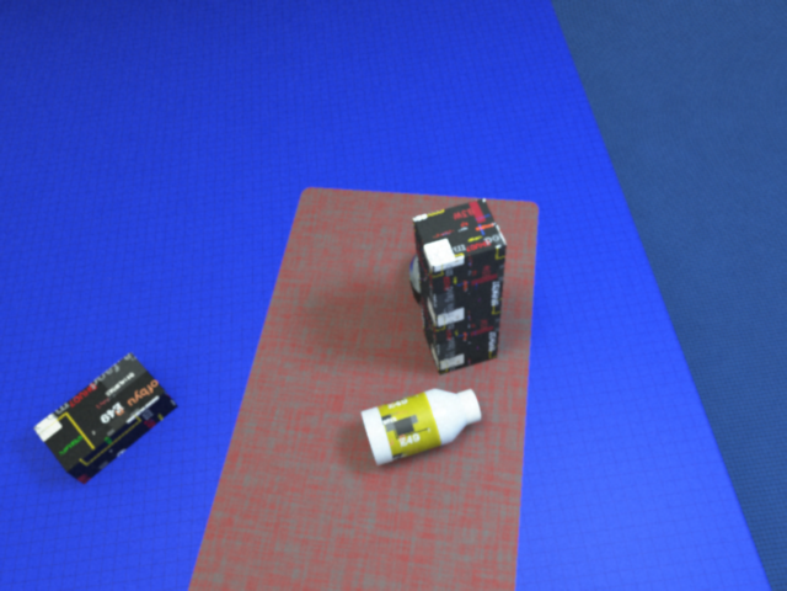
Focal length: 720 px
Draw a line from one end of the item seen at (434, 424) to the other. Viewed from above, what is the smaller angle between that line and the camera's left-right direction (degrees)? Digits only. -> 17
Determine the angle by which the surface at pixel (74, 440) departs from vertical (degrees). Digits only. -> 90
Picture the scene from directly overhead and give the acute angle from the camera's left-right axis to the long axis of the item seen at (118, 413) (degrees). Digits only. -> 44
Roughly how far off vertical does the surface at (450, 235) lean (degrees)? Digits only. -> 90
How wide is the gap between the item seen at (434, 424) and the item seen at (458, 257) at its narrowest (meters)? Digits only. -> 0.029
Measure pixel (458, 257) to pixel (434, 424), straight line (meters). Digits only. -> 0.166
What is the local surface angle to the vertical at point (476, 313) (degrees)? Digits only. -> 0
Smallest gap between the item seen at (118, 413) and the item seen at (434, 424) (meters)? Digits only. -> 0.191
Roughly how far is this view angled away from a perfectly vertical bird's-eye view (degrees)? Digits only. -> 33
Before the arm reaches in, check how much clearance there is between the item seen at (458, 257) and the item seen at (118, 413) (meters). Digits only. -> 0.258
